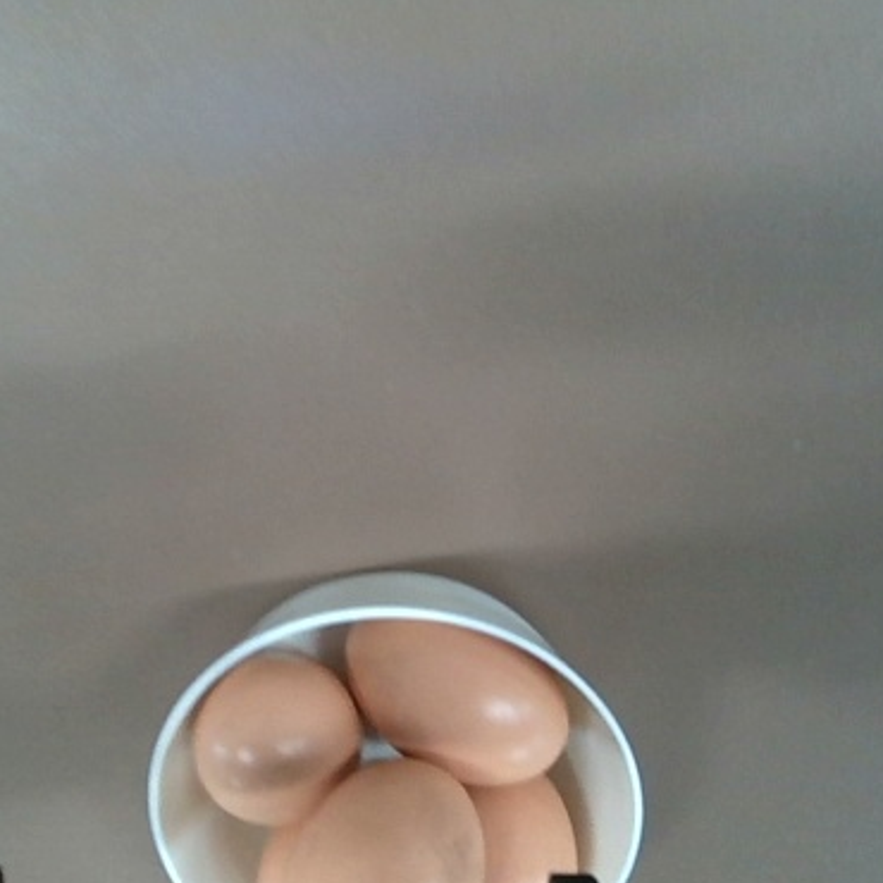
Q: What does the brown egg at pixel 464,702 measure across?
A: around 3.3 centimeters
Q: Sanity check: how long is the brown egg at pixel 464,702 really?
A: around 5.8 centimeters
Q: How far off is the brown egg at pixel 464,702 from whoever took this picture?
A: around 21.8 centimeters
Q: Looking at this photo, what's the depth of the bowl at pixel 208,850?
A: around 24.7 centimeters
